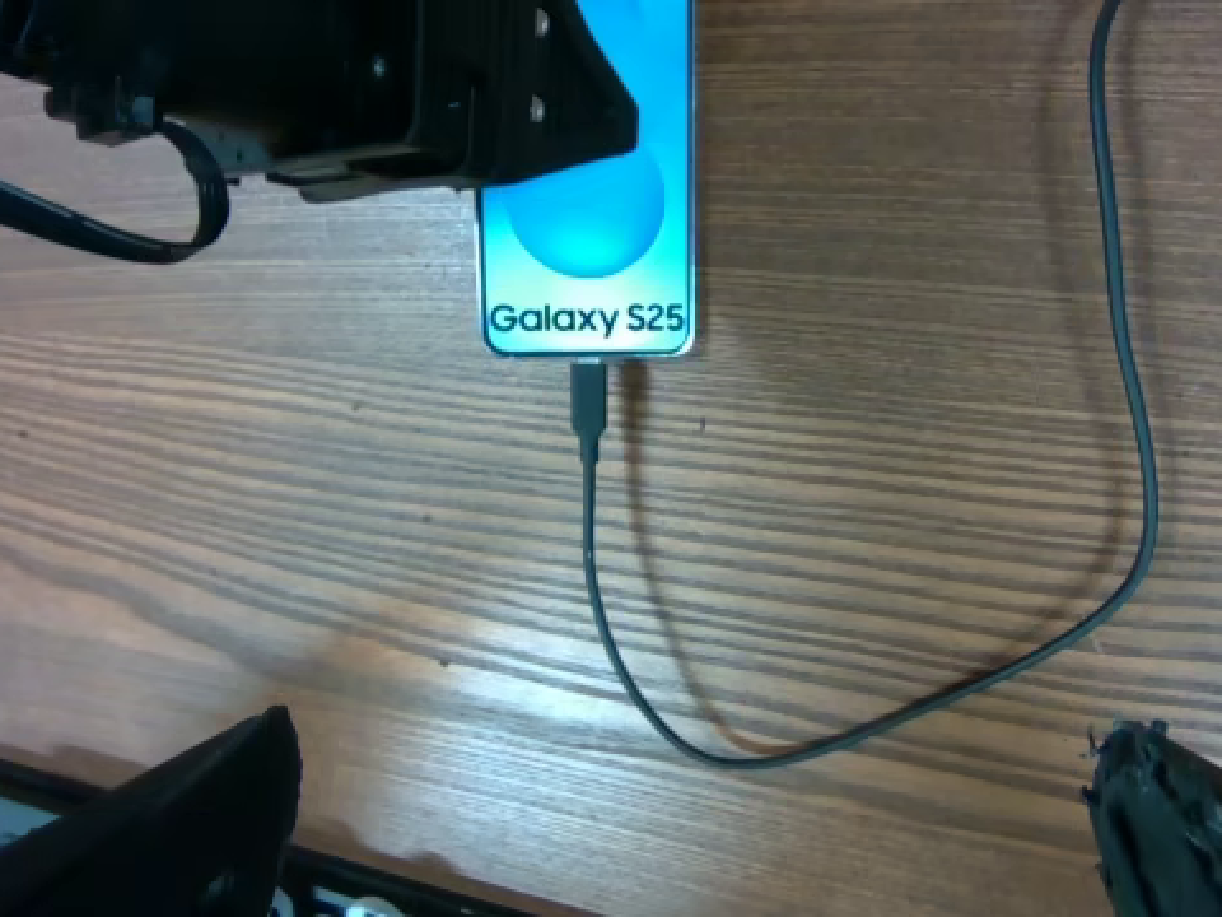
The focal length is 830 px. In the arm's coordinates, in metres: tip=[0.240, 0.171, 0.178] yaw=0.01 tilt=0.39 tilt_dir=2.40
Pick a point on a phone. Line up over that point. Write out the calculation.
Phone: at (589, 227)
Going straight down, the gripper lands at: (864, 472)
Offset right in the picture ≈ -0.090 m
Offset up in the picture ≈ 0.080 m
Picture right, in the arm's axes = (cos(yaw), sin(yaw)) = (cos(0.01), sin(0.01)) = (1.000, 0.010)
Picture up, in the arm's axes = (-sin(yaw), cos(yaw)) = (-0.010, 1.000)
Move = offset right × picture right + offset up × picture up = -0.090 × (1.000, 0.010) + 0.080 × (-0.010, 1.000) = (-0.091, 0.079) m
New position = tip + move = (0.240, 0.171) + (-0.091, 0.079) = (0.149, 0.250) m
Length of the move = √((-0.091)² + 0.079²) = 0.121 m
Already lined up (within 0.02 m)? 0.121 ≥ 0.02, so no
